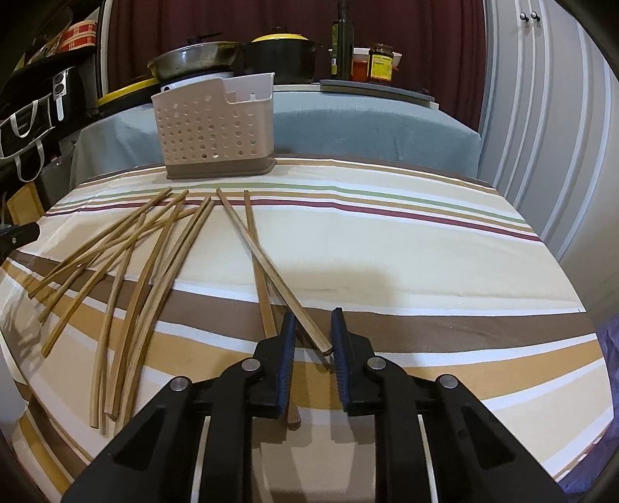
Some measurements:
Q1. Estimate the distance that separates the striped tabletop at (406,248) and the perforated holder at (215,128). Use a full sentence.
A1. The striped tabletop at (406,248) and the perforated holder at (215,128) sit about 11.0 in from each other.

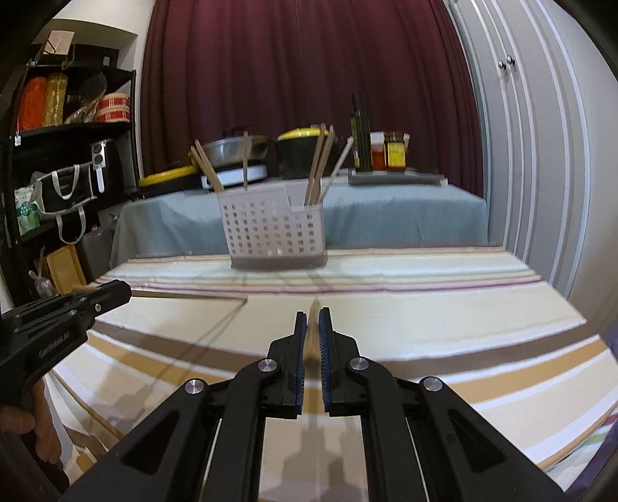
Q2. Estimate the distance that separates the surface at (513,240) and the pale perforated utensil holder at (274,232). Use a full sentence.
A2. The surface at (513,240) and the pale perforated utensil holder at (274,232) sit about 36.3 in from each other.

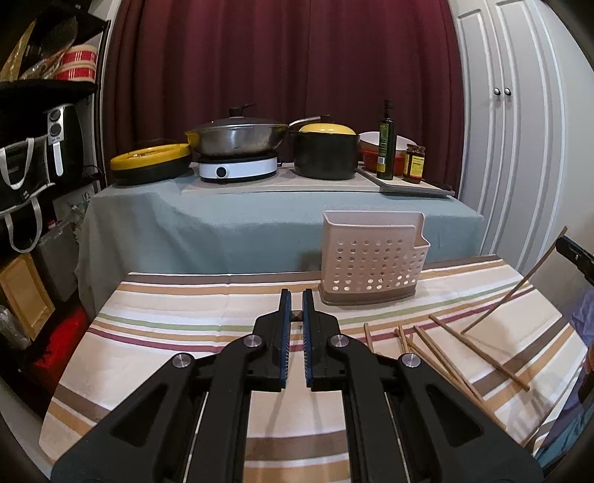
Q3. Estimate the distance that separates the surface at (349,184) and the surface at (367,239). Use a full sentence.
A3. The surface at (349,184) and the surface at (367,239) sit about 14.5 in from each other.

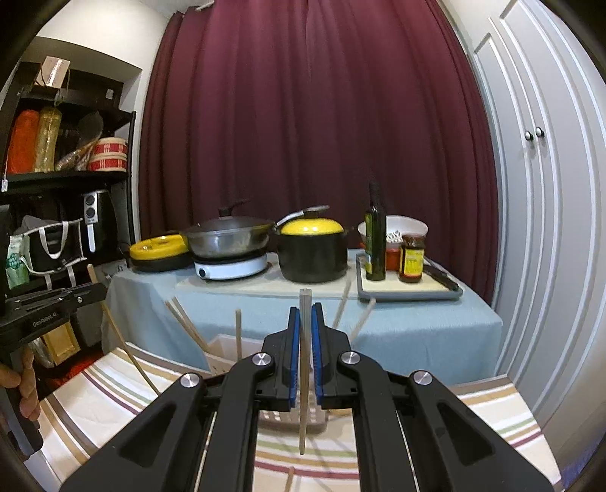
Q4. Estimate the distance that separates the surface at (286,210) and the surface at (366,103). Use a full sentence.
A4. The surface at (286,210) and the surface at (366,103) sit about 24.3 in from each other.

